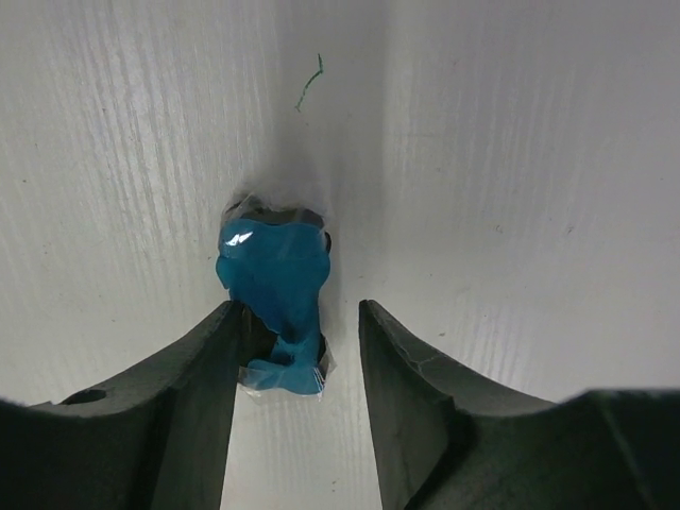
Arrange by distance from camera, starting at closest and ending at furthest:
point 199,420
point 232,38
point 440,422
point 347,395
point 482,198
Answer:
point 440,422
point 199,420
point 232,38
point 482,198
point 347,395

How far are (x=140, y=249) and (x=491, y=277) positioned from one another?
0.130 meters

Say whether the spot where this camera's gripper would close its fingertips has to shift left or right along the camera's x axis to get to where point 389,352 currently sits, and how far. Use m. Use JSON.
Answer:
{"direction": "right", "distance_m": 0.024}

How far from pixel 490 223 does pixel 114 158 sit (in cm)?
12.8

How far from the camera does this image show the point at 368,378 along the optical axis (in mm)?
123

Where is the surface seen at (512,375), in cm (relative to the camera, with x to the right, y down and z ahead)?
(7.6, 5.3, 20.8)

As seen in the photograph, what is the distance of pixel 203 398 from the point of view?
89 millimetres

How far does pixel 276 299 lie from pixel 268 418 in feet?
0.289

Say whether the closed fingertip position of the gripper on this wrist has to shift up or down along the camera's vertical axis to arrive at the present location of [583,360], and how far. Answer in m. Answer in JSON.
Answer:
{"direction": "down", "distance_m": 0.029}

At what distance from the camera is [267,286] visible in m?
0.146

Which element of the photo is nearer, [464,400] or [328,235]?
[464,400]

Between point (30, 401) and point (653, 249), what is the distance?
262 mm

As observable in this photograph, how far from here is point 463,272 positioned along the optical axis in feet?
0.578

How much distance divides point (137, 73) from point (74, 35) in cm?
1.9

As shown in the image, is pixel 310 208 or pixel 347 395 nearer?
pixel 310 208

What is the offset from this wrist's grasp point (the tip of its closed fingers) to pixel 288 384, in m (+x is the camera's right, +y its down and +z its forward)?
(-0.005, 0.030, 0.018)

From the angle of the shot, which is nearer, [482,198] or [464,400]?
[464,400]

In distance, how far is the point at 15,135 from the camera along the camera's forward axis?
0.133m

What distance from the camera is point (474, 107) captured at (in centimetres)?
14.4

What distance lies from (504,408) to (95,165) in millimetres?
135

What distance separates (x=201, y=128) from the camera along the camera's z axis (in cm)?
13.8

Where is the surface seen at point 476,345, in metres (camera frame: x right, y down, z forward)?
(0.057, 0.038, 0.197)

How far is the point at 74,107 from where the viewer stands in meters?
0.131

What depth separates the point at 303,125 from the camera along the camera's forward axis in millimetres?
141

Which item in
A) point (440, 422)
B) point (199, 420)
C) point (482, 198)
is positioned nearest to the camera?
point (440, 422)

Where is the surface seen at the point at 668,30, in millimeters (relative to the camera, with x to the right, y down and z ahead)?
(93, -64, 138)

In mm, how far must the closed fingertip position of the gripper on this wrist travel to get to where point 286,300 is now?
5
